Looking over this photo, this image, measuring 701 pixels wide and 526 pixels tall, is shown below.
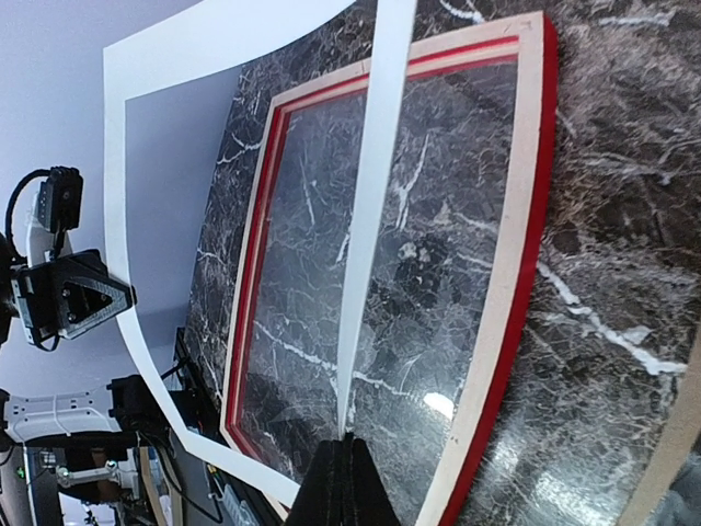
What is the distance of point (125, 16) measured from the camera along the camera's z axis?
1.598 ft

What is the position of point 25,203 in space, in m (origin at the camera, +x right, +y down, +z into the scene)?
(-0.551, -0.106, 0.491)

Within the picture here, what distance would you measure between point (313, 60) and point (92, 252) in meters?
0.31

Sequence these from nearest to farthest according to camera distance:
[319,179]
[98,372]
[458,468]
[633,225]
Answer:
[633,225], [458,468], [319,179], [98,372]

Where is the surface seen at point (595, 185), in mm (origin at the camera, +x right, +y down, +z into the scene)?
(127, -39, 155)

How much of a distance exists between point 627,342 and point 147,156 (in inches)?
27.59

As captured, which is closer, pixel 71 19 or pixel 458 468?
pixel 458 468

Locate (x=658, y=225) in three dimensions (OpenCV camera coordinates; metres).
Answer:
(0.145, -0.018, 0.128)

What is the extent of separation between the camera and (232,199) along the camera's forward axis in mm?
537

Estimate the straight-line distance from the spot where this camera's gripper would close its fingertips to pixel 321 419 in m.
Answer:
0.23

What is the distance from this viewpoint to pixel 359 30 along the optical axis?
12.79 inches

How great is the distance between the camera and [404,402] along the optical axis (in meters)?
0.24

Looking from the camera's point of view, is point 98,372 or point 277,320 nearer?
point 277,320

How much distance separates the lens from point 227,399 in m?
0.44

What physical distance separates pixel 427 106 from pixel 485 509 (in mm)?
268

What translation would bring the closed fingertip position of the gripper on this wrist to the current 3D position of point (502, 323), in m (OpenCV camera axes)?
(0.079, -0.022, 0.078)

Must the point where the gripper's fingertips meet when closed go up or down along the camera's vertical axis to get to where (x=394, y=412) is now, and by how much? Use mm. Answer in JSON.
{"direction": "down", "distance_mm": 52}

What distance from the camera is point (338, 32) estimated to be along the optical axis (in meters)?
0.35

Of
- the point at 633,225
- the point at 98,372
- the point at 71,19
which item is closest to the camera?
the point at 633,225

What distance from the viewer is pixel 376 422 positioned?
10.24 inches

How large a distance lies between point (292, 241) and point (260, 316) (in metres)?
0.10

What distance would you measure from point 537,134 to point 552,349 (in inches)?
4.27

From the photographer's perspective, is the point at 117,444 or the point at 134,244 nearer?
the point at 134,244

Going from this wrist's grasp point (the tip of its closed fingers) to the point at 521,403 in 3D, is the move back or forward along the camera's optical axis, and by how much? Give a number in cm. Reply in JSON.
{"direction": "forward", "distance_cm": 8.2}

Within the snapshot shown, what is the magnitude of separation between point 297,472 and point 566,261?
1.018 ft

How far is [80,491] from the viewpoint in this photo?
41.32 inches

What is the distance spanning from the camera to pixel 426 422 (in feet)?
0.73
